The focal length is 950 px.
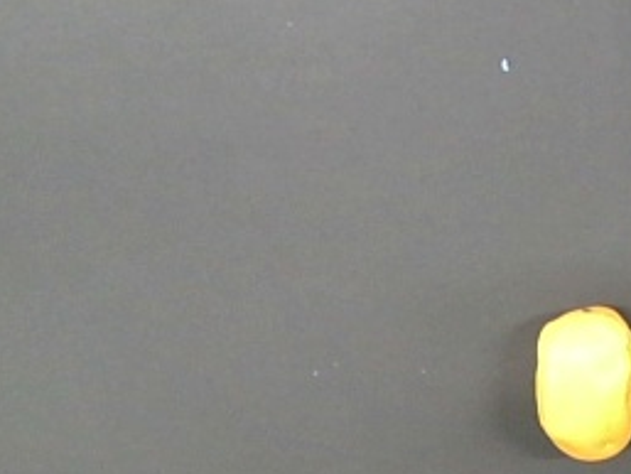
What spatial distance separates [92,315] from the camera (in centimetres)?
62.2

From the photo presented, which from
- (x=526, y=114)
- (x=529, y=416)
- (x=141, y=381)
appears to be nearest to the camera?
(x=526, y=114)

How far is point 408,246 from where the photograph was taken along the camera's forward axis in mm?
576

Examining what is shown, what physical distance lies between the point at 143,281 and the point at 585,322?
272 millimetres

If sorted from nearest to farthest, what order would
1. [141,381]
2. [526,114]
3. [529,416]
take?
[526,114], [529,416], [141,381]

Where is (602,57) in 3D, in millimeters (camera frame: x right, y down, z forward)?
(165, -104, 533)

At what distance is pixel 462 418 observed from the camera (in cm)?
59.1

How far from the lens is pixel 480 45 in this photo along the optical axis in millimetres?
545

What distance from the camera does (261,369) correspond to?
1.998ft

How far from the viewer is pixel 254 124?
0.579 m

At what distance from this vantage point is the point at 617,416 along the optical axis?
52.9cm

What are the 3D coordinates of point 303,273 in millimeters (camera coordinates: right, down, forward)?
(-6, 23, 592)

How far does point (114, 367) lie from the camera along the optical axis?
0.626 meters

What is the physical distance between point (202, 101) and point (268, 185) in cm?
6.2

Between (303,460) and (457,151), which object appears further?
(303,460)

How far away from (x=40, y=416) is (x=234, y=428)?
12.6 cm

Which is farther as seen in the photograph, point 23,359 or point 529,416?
point 23,359

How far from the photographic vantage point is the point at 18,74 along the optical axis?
0.600 m

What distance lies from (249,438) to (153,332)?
0.295 feet

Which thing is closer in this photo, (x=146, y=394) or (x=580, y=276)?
(x=580, y=276)

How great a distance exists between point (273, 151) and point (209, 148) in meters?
0.038

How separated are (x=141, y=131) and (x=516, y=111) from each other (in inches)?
8.81

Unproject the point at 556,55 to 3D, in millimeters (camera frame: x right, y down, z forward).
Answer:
(139, -105, 539)
